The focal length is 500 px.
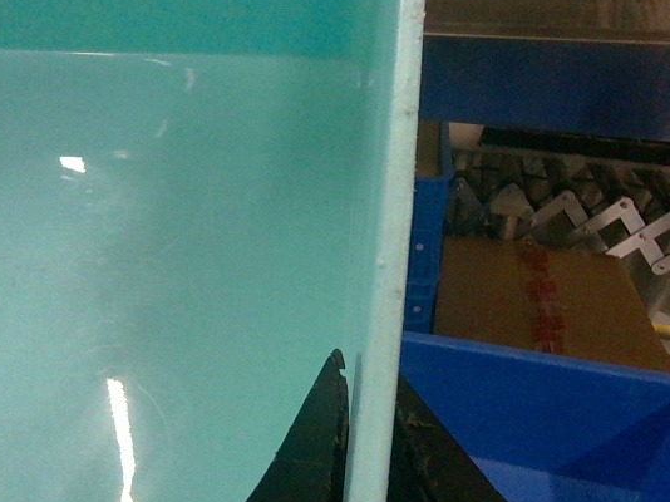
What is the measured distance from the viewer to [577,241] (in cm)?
118.2

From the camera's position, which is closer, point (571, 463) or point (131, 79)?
point (131, 79)

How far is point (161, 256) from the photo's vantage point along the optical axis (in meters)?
0.166

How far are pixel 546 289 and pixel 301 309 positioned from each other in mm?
964

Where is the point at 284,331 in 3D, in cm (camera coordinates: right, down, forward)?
(-1.6, 2.5, 15.4)

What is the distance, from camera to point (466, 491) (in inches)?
2.61

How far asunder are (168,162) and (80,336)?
0.065 metres

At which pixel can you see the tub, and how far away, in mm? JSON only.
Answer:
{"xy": [134, 259], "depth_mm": 166}

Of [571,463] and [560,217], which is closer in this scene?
[571,463]

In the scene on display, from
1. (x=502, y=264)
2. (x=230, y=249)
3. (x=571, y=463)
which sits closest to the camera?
(x=230, y=249)

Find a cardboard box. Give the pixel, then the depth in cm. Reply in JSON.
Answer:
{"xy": [535, 301], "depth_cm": 97.6}

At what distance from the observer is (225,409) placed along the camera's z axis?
150 mm

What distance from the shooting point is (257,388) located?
0.150 m

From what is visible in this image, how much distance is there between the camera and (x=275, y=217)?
0.542 ft

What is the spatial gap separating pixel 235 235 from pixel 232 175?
21 millimetres

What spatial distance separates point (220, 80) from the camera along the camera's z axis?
0.177 metres

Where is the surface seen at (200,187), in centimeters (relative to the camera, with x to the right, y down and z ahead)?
(-4.6, -2.2, 17.0)

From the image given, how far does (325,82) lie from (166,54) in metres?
0.059

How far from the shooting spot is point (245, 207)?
0.167 meters
